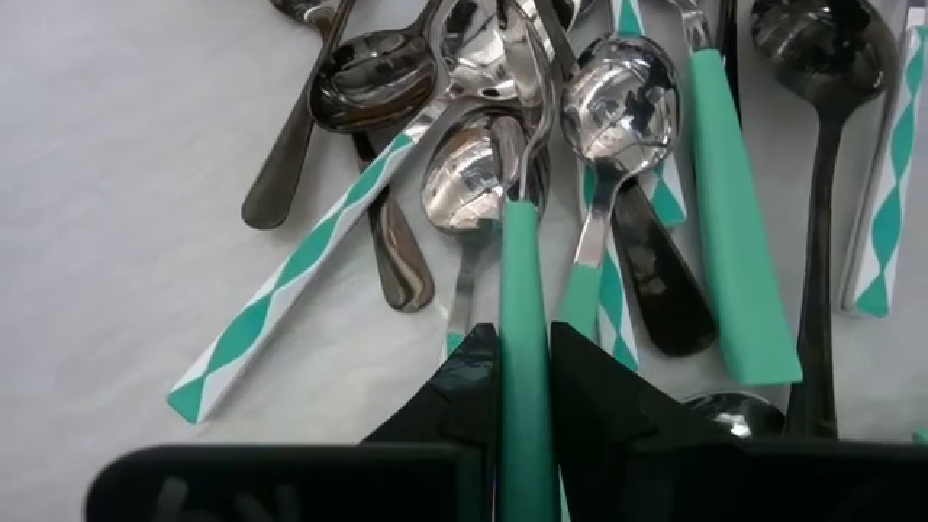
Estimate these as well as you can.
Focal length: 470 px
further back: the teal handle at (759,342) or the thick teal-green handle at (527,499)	The teal handle
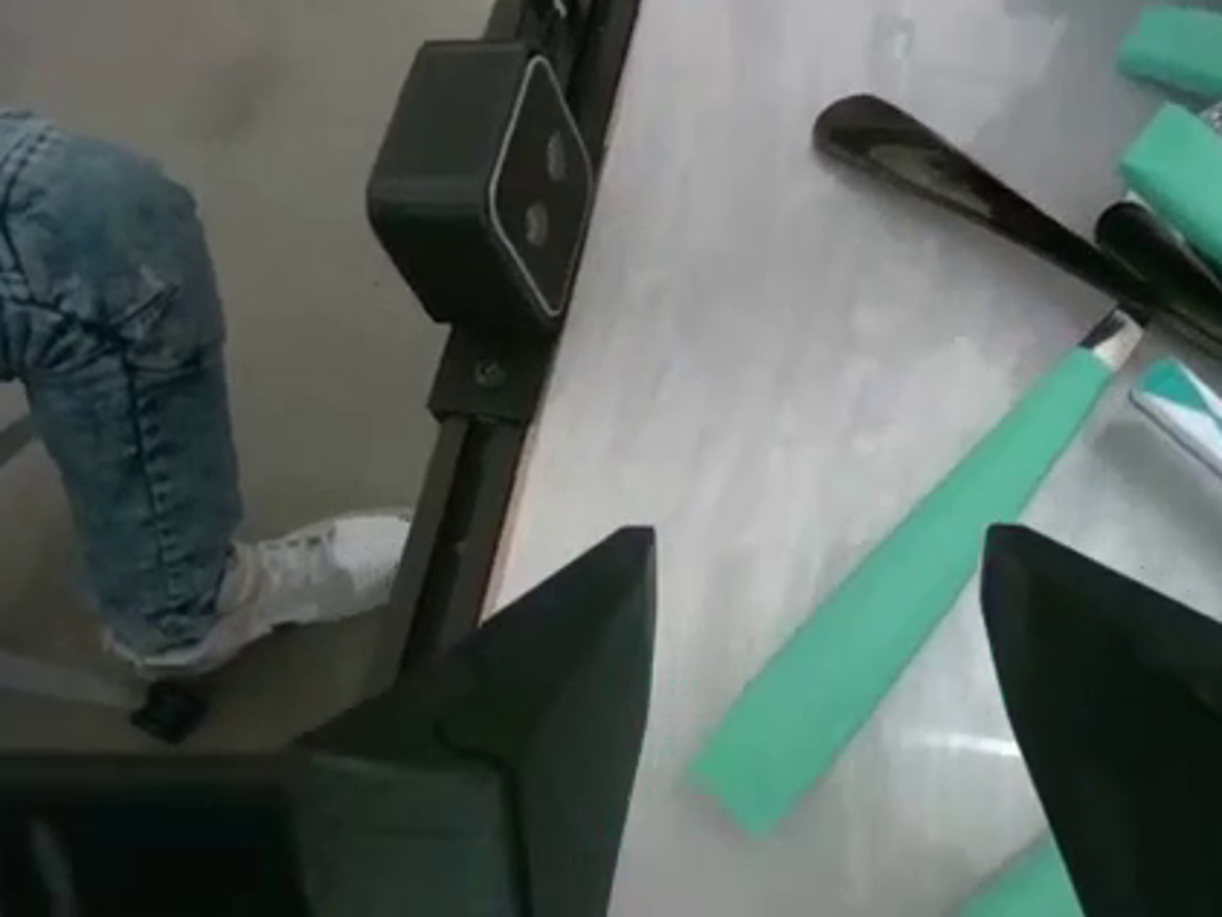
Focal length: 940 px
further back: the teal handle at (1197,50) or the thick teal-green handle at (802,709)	The teal handle
